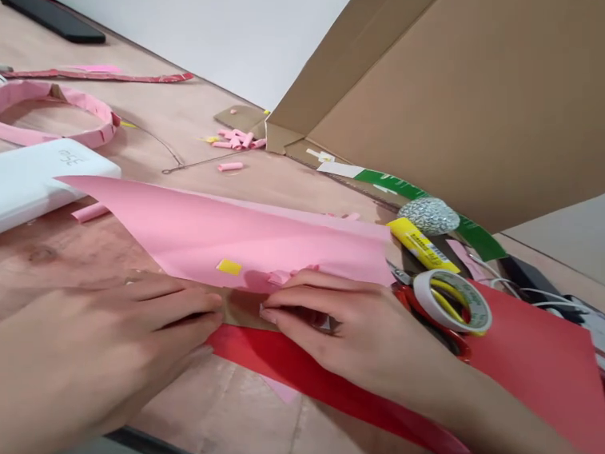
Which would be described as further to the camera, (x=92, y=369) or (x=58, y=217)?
(x=58, y=217)

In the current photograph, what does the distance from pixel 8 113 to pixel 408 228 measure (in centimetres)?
52.2

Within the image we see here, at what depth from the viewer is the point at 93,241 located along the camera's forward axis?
0.556 feet

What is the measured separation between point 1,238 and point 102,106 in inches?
8.67

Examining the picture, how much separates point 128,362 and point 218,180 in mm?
259

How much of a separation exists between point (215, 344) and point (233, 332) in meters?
0.018

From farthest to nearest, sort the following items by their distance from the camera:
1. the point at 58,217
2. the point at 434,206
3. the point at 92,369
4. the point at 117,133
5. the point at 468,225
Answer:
the point at 468,225 > the point at 434,206 > the point at 117,133 > the point at 58,217 > the point at 92,369

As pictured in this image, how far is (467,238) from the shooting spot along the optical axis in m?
0.549

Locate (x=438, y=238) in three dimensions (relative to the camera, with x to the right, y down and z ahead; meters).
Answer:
(0.222, 0.028, 0.514)

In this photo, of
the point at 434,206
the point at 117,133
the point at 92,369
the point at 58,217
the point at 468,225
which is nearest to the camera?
the point at 92,369

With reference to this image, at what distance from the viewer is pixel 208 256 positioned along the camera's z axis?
0.224 metres

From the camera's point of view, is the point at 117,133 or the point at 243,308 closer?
the point at 243,308

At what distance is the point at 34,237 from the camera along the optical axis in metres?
0.146

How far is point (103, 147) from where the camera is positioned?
234mm

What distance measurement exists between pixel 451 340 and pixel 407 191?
312 mm

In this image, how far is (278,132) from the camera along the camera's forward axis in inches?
16.56

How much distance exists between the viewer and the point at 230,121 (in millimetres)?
396

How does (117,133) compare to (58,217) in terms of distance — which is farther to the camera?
(117,133)

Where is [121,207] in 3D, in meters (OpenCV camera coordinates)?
(-0.156, -0.023, 0.188)

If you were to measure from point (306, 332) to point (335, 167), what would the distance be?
329 millimetres

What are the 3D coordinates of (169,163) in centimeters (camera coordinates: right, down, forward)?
(-15.3, -9.9, 26.8)

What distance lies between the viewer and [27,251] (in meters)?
0.139

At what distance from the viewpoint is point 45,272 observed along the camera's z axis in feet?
0.451
